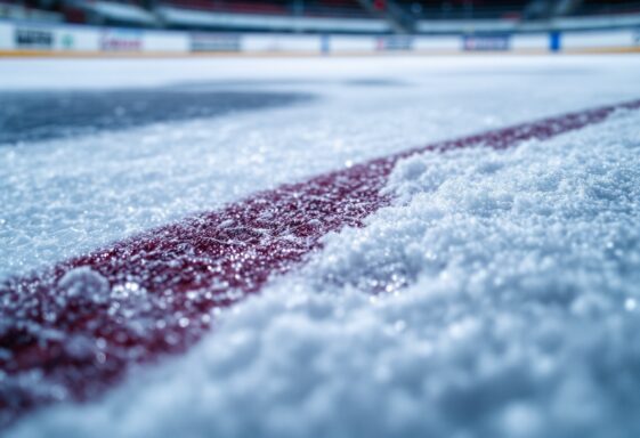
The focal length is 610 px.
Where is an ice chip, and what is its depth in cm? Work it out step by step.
Position in the image: (84, 285)
Endpoints: (59, 280), (108, 290)
Size in the image = sqrt((108 - 59)^2 + (290 - 280)^2) = 50 px
Real size ≈ 1.2 cm
Depth = focal length * real size / size in the image = 610 * 1.2 / 50 = 14.6 cm
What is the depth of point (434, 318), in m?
0.122
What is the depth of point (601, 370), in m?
0.108
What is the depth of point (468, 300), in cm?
12.5
